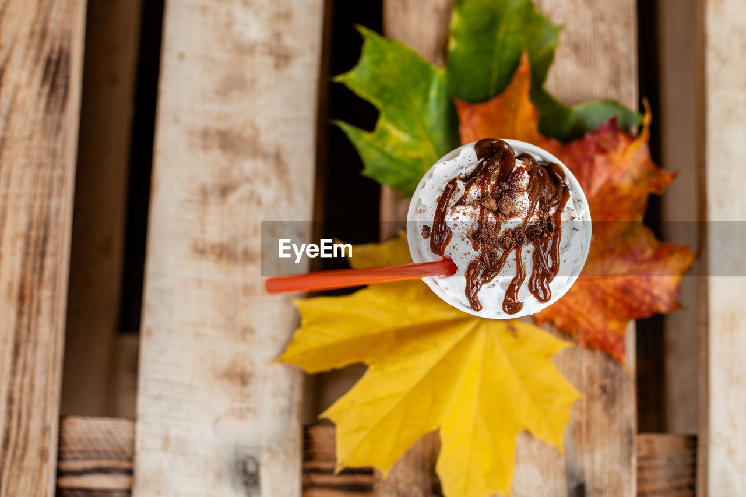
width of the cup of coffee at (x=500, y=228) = 3.5 inches.
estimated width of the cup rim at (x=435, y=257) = 3.5 inches.
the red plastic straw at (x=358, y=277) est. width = 0.3 inches.
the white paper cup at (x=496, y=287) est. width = 3.5 inches.
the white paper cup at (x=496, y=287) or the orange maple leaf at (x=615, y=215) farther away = The orange maple leaf.
